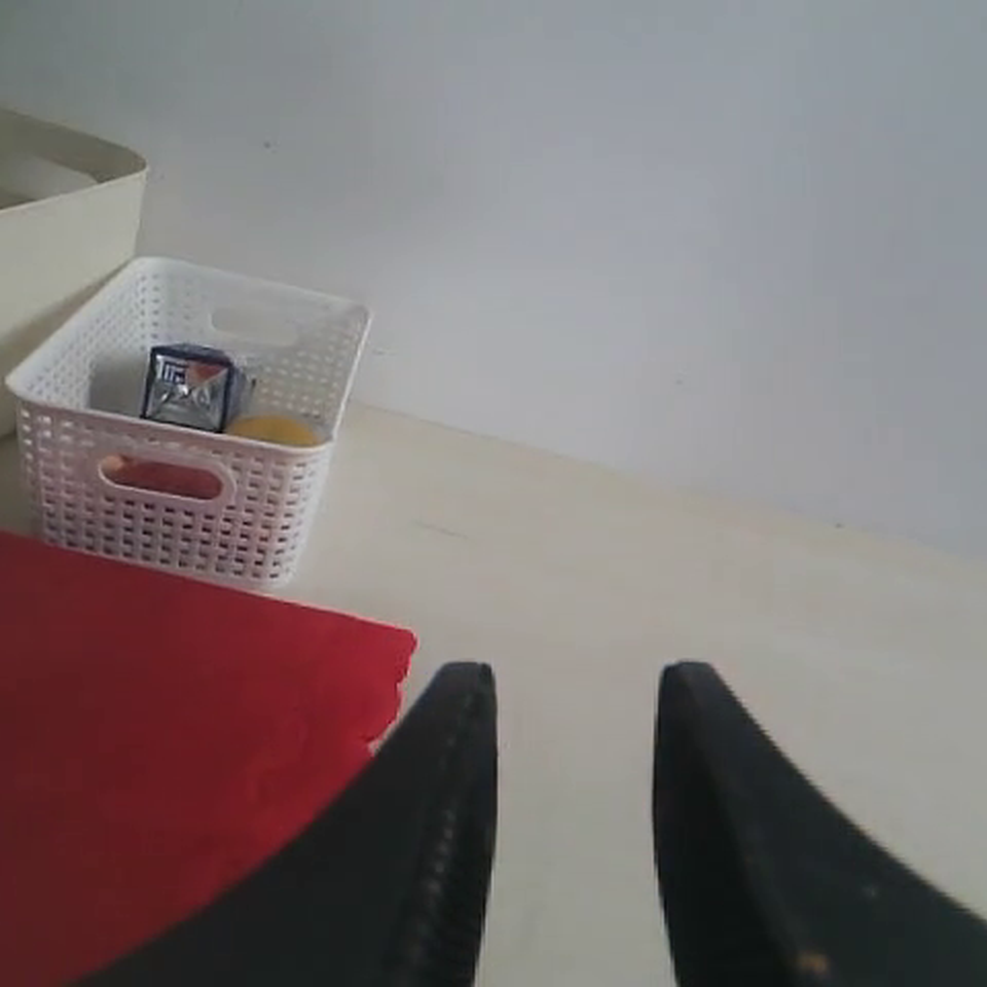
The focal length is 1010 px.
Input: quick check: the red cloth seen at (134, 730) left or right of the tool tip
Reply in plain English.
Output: To bring the tool in line with the red cloth, nudge it left.
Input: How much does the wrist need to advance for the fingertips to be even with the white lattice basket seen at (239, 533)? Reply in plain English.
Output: The along-axis distance from the fingertips to the white lattice basket works out to 353 millimeters.
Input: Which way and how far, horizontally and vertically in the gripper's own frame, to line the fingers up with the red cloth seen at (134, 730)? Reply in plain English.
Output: To line the gripper up with the red cloth seen at (134, 730) in its own frame, it should move 173 millimeters to the left and 172 millimeters down.
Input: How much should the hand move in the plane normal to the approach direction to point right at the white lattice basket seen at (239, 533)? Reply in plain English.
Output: In the tool frame, pointing the fingers straight at the white lattice basket seen at (239, 533) calls for a shift of 160 millimeters to the left and 137 millimeters down.
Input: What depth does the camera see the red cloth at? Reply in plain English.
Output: From the viewpoint of this photo, the red cloth is 407 millimeters away.
